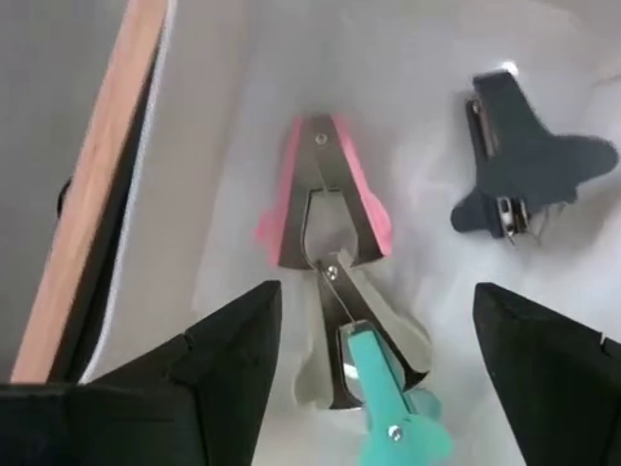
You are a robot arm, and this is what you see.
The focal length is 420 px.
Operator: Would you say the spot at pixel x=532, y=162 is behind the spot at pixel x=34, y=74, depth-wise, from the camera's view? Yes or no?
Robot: No
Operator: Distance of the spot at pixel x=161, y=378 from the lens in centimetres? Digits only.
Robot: 6
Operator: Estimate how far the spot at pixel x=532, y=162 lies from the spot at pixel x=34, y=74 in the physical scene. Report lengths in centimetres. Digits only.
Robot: 72
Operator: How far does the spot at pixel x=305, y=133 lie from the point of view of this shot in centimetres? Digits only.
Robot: 14
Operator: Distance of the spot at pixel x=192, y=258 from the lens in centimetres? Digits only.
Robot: 16
